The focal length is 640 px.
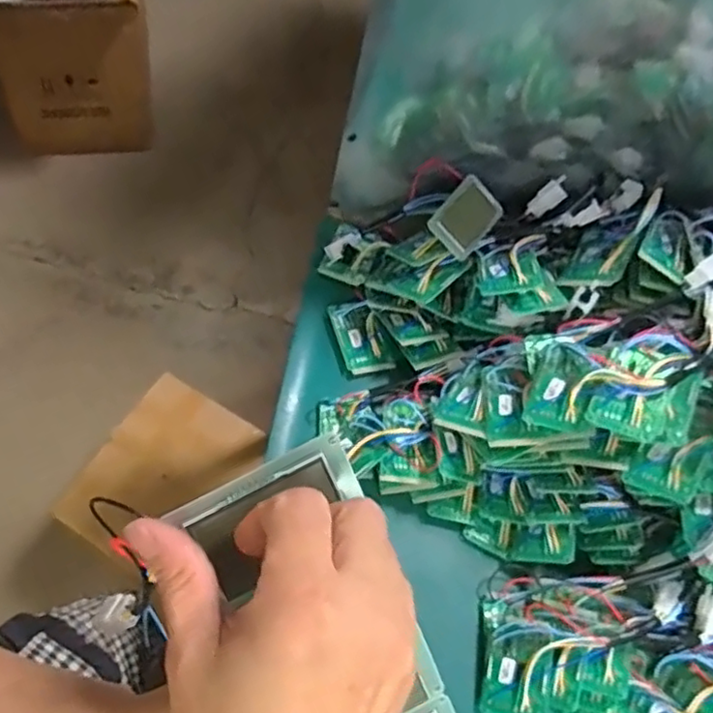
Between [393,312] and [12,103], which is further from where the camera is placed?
[12,103]

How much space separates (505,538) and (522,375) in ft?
0.474

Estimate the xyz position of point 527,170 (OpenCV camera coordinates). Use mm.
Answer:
(158, -172, 689)

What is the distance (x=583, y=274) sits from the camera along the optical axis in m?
0.636

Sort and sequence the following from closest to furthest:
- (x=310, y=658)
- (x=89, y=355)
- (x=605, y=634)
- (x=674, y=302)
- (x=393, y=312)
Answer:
(x=310, y=658) → (x=605, y=634) → (x=674, y=302) → (x=393, y=312) → (x=89, y=355)

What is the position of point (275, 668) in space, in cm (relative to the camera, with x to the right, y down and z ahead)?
(-2.2, 8.7, 16.9)

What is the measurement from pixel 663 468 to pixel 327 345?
31.4cm

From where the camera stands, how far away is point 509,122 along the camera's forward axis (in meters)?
0.727

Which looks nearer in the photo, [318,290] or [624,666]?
[624,666]

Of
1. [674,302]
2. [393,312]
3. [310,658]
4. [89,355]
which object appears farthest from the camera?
[89,355]

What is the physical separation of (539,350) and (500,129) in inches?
11.13

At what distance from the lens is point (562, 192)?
66.6 centimetres

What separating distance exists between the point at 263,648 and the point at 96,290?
156.9cm

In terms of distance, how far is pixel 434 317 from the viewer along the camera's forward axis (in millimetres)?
669

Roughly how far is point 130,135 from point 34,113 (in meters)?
0.268

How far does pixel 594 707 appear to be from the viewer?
524 millimetres

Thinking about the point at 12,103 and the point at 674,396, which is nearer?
the point at 674,396

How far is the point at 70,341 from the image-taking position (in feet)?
5.070

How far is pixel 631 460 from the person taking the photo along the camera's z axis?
55.7 centimetres

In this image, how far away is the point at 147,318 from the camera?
1.616 meters

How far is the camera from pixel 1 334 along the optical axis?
4.822 ft

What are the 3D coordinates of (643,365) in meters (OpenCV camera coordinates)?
(0.221, 0.012, 0.553)

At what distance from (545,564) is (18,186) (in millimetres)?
1820
